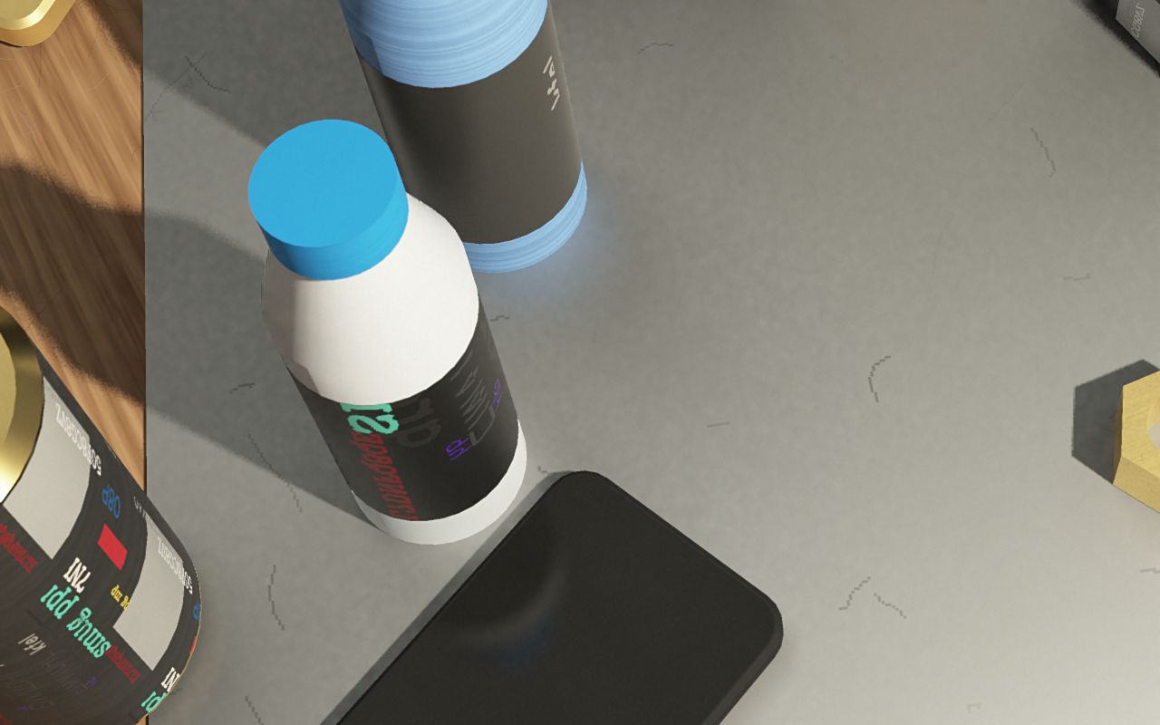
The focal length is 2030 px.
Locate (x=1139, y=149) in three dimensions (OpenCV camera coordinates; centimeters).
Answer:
(14.8, -5.6, 53.7)

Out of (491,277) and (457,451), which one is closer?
(457,451)

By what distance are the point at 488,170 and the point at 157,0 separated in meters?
0.155

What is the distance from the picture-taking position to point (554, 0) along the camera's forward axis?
22.92 inches

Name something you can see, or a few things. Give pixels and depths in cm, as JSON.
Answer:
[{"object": "bottle", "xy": [384, 335], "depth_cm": 42.0}]

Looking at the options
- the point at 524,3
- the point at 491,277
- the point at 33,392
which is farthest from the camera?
the point at 491,277

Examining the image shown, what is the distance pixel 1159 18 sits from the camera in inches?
21.08

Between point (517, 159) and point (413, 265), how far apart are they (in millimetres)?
90

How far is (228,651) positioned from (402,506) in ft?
0.194

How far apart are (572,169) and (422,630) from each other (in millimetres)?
126

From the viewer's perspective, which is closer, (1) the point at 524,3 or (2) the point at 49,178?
(1) the point at 524,3

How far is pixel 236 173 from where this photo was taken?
566 mm

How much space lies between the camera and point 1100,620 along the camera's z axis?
479 mm

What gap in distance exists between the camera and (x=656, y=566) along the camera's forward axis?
48.9 cm

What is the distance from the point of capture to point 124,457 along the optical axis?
1.740 feet

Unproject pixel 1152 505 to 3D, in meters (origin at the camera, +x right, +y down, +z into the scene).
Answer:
(0.138, 0.034, 0.488)

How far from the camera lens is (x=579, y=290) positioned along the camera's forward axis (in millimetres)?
536

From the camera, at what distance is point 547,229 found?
1.747ft
